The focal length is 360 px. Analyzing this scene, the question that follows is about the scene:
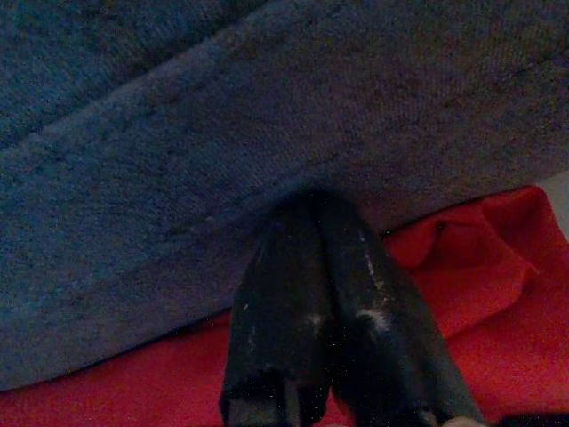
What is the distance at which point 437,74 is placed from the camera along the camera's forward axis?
0.206 ft

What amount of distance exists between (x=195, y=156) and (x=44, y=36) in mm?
27

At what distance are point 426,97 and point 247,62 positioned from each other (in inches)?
1.32

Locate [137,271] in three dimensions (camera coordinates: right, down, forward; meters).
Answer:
(-0.035, 0.015, 0.085)

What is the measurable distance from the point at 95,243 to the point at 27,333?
1.94 inches

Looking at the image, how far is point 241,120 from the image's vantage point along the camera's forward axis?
62mm

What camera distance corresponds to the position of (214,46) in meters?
0.055

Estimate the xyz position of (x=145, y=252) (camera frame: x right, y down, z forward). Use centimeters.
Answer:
(-3.1, 1.0, 8.0)

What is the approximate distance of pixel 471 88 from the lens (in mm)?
67

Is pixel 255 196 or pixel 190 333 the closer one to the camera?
pixel 255 196

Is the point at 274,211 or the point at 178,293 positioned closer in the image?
the point at 274,211

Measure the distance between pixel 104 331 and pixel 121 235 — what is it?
6.4 centimetres

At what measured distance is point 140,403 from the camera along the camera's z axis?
0.137 meters

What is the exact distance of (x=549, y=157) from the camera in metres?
0.105

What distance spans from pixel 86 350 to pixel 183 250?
8.2 cm

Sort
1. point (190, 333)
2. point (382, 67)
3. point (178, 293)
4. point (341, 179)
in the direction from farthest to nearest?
point (190, 333)
point (178, 293)
point (341, 179)
point (382, 67)

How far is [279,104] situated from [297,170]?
0.053 feet

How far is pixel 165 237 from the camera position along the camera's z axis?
7.8 centimetres

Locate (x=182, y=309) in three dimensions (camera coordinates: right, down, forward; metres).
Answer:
(-0.035, 0.035, 0.124)

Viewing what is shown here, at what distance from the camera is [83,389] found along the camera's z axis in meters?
0.146

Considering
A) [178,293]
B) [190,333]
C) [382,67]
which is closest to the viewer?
[382,67]

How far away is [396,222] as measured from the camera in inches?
4.50

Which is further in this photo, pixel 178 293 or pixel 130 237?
pixel 178 293
